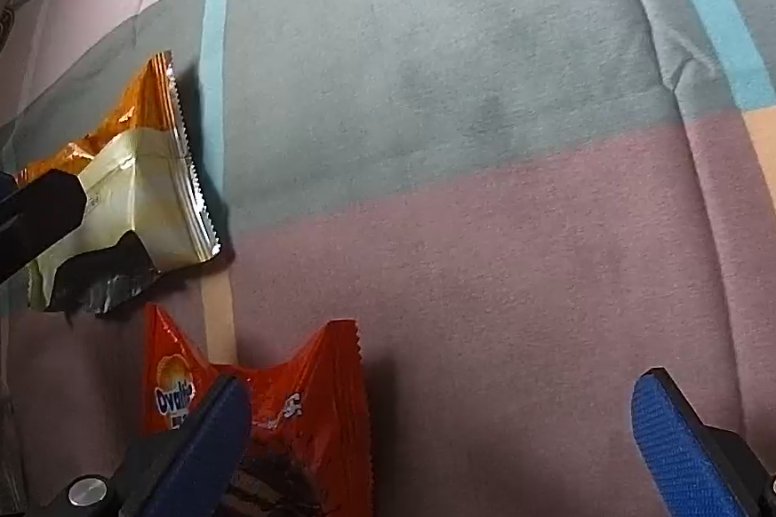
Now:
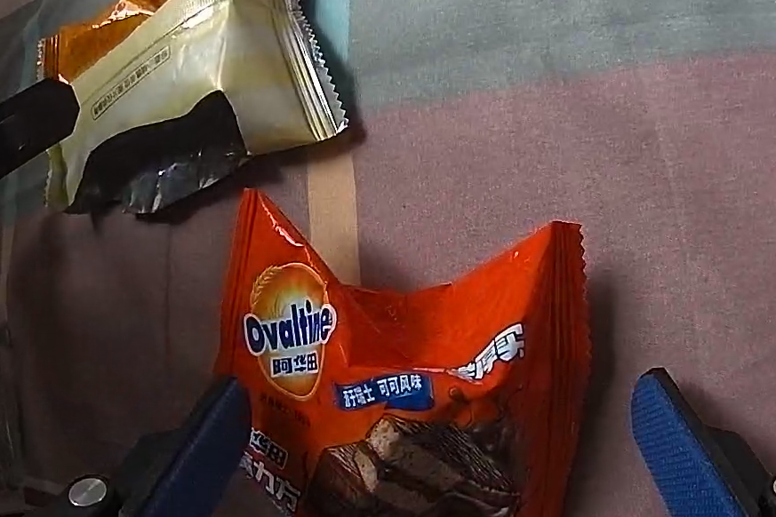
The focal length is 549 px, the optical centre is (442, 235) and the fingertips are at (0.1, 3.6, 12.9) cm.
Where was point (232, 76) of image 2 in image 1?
[140, 219]
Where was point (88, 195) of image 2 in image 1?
[60, 298]
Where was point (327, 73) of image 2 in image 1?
[206, 210]
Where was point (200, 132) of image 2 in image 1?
[127, 257]
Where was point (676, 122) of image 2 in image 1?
[439, 231]
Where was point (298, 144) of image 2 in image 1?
[191, 263]
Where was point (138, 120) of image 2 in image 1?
[86, 246]
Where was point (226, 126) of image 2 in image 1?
[141, 254]
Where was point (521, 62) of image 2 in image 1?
[333, 193]
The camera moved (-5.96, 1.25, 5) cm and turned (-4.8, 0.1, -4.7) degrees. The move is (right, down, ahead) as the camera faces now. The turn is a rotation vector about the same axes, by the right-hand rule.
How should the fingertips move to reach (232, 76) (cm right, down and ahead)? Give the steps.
Same point in image 1: (140, 219)
Lens distortion: too large to triangulate
Depth ≈ 14.2 cm
Right of the camera ≈ -5.9 cm
Down from the camera ≈ -4.5 cm
Offset = (right, down, depth) - fingertips = (-5.9, -4.5, 14.2) - (0.1, 3.6, 12.9) = (-6.0, -8.1, 1.3) cm
Between the fingers? no
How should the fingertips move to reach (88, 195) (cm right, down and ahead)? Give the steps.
Same point in image 1: (60, 298)
Lens distortion: too large to triangulate
Depth ≈ 17.7 cm
Right of the camera ≈ -13.5 cm
Down from the camera ≈ -1.5 cm
Offset = (right, down, depth) - fingertips = (-13.5, -1.5, 17.7) - (0.1, 3.6, 12.9) = (-13.6, -5.1, 4.8) cm
Between the fingers? no
